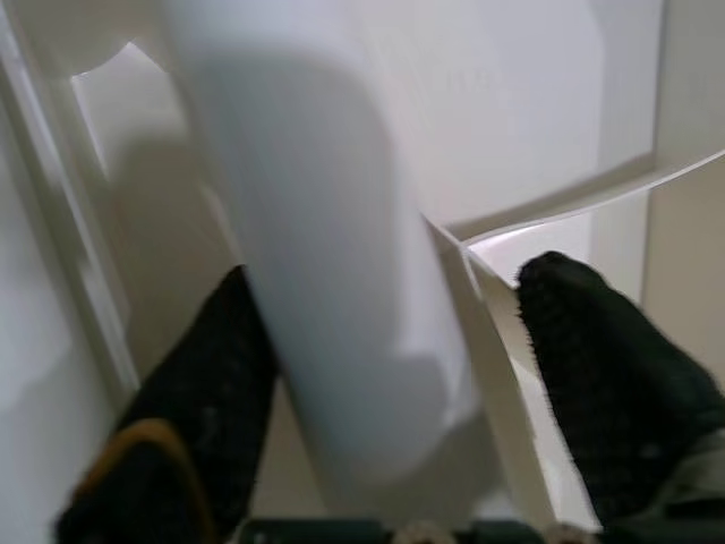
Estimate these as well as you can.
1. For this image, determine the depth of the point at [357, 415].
roughly 7.3 centimeters
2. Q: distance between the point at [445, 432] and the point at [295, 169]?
roughly 4.8 centimeters
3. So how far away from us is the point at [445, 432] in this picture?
roughly 7.4 centimeters
